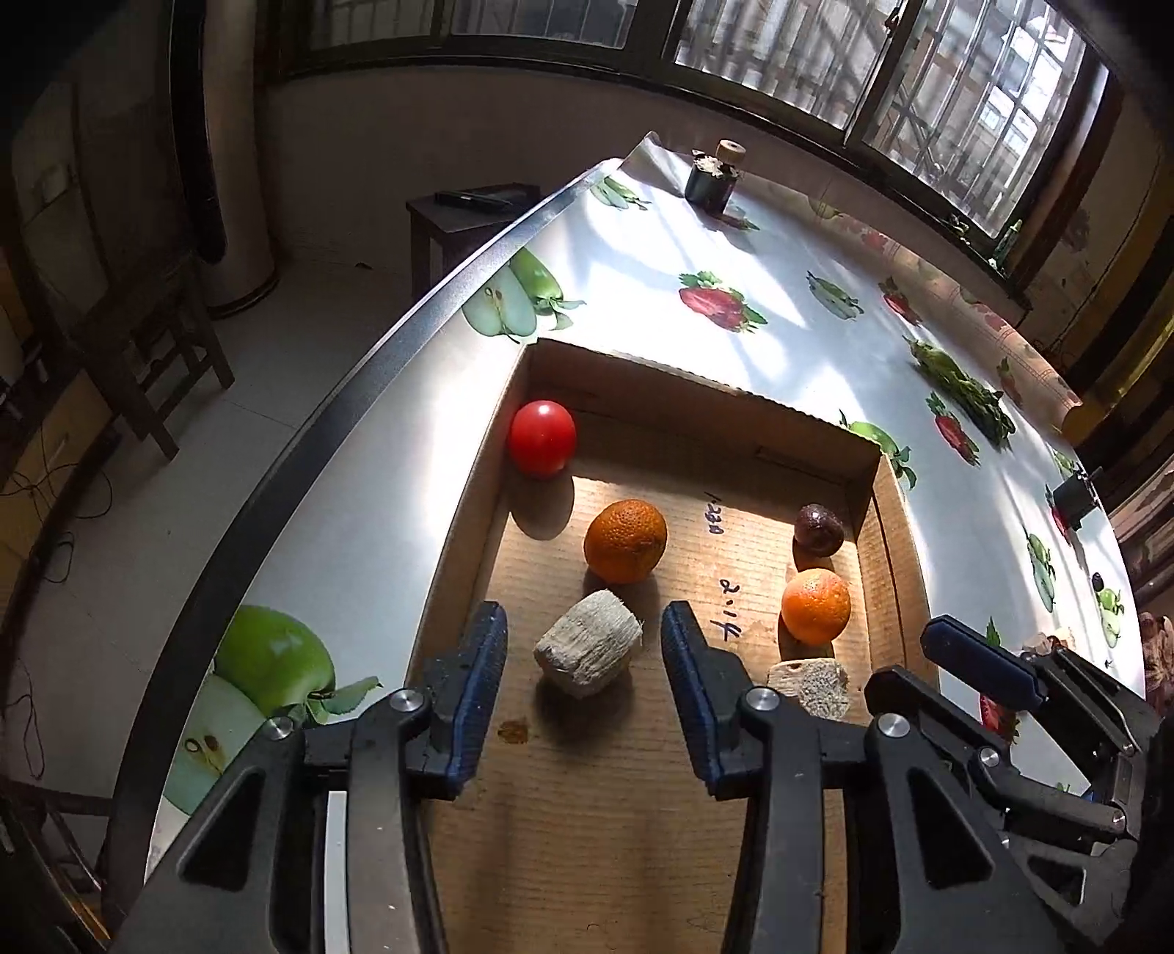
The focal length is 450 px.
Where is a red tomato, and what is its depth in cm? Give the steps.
Location: (541, 437)
Endpoints: (532, 477), (551, 400)
Size in pixels = sqrt((551 - 532)^2 + (477 - 400)^2) = 79 px
Real size: about 3.3 cm
Distance from the camera = focal length * real size / size in pixels = 450 * 3.3 / 79 = 18.8 cm
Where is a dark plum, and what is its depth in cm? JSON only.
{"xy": [819, 529], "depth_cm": 19.5}
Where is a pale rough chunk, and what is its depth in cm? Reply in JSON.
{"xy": [588, 654], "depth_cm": 13.8}
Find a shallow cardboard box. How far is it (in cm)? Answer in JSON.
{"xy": [899, 544], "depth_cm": 19.1}
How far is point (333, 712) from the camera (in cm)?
12.8
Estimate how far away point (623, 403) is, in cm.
21.6
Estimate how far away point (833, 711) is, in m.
0.144
